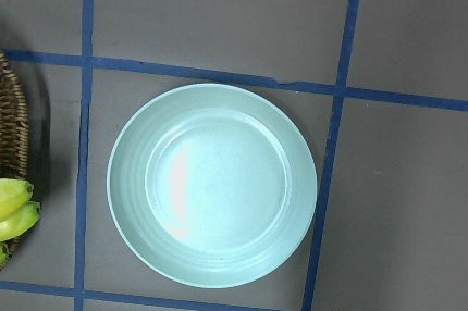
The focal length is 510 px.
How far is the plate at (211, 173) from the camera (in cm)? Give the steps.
Real size ≈ 19.5 cm
Edges: (107, 185), (316, 185)
Size in the image = 316 - 107 = 209 px
Distance from the camera = focal length * real size / size in the image = 510 * 19.5 / 209 = 47.6 cm
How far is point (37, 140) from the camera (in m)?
0.488
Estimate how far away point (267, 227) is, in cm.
50.4
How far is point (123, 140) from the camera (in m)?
0.466
